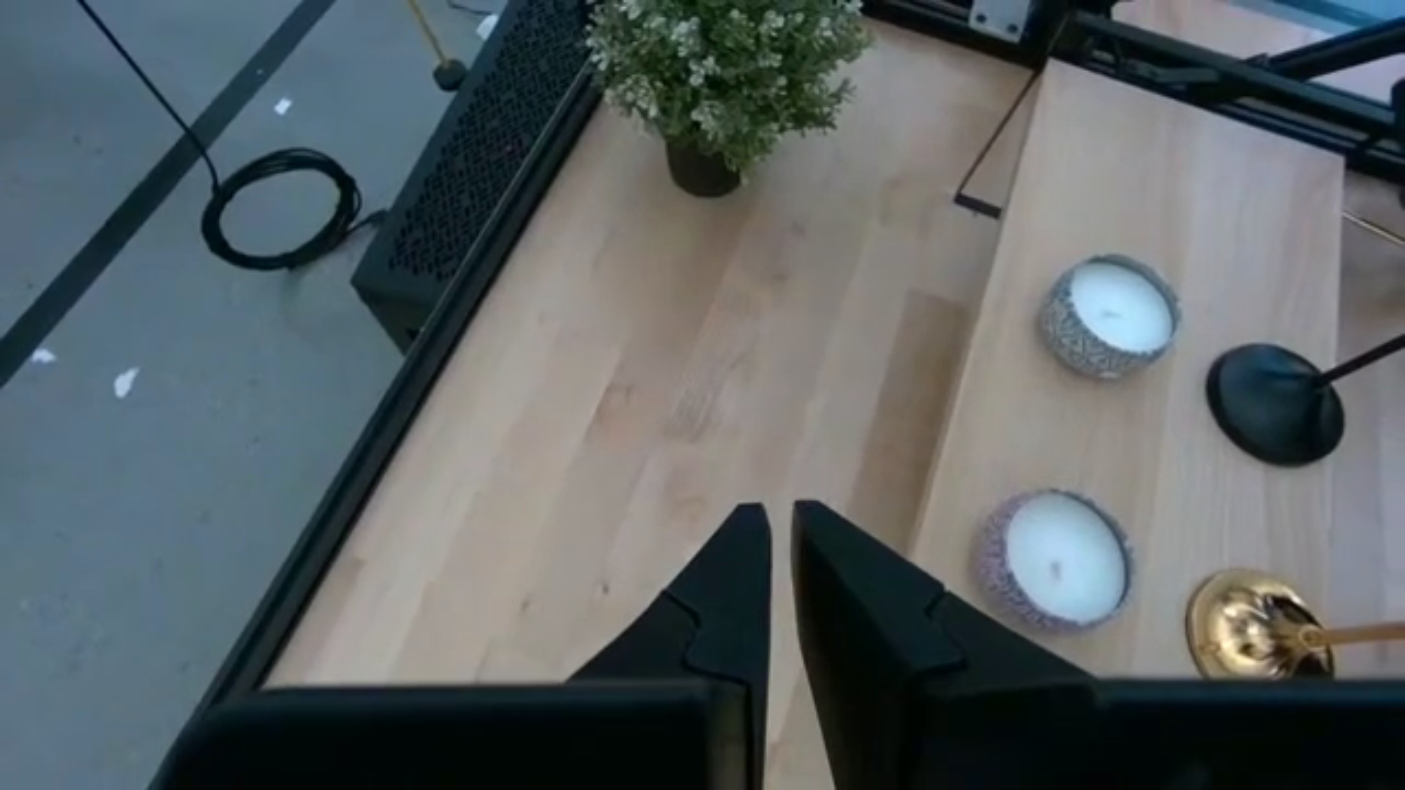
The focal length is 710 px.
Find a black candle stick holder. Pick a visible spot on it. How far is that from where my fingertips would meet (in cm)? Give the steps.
Where the fingertips would meet: at (773, 526), depth ≈ 11.0 cm
Black candle stick holder: at (1276, 402), depth ≈ 36.1 cm
Forward = object depth − fingertip depth = 36.1 − 11.0 = 25.1 cm
Right of the fingertips ≈ 28.2 cm
Down from the fingertips ≈ -1.9 cm
Straight-line distance = √(forward² + right² + down²) = √(25.1² + 28.2² + (-1.9)²) = 37.8 cm
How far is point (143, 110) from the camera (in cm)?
160.3
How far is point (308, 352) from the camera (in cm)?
139.8
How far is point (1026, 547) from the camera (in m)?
0.308
